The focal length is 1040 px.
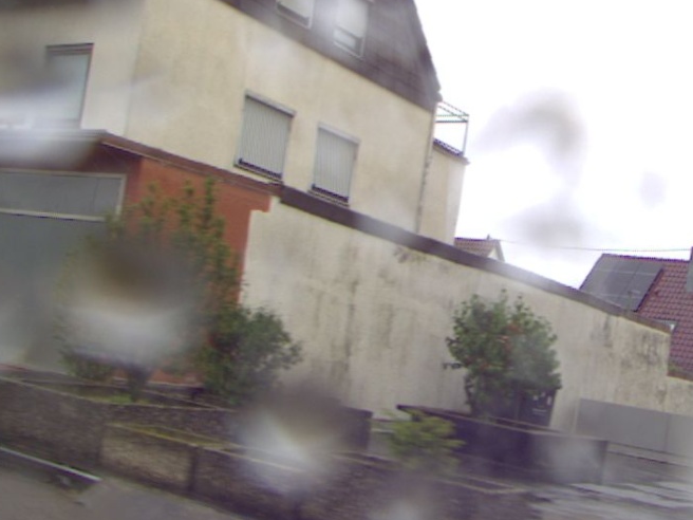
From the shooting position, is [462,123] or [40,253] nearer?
[40,253]

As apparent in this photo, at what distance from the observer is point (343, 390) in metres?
15.6

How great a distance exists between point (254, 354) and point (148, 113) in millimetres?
4980

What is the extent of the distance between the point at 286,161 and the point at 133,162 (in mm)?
6307

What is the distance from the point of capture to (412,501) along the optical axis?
6552 mm

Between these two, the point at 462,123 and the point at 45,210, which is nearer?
the point at 45,210

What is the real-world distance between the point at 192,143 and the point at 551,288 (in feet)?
25.3

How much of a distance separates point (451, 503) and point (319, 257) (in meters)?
8.86

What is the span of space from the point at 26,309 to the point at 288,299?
3363 millimetres

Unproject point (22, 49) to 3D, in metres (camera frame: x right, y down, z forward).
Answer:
(-5.23, -3.27, 17.99)

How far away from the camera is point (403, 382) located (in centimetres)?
1687

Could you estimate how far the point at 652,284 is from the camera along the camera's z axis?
47.3m

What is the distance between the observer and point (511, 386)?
50.9ft

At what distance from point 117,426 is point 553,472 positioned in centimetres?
791

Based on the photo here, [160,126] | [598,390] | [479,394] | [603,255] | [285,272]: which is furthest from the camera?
[603,255]

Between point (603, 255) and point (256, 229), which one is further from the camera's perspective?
point (603, 255)

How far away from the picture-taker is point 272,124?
728 inches

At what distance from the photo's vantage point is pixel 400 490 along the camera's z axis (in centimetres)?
662

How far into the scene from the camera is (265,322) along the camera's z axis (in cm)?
1347

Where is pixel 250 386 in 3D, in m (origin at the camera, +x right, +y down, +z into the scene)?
(-1.17, 1.53, 13.18)

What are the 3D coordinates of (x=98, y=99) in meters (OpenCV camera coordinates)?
(-3.71, -2.31, 16.59)

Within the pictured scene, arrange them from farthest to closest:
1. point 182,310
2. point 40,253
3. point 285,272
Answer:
point 285,272 > point 40,253 > point 182,310

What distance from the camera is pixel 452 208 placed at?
23.0 metres
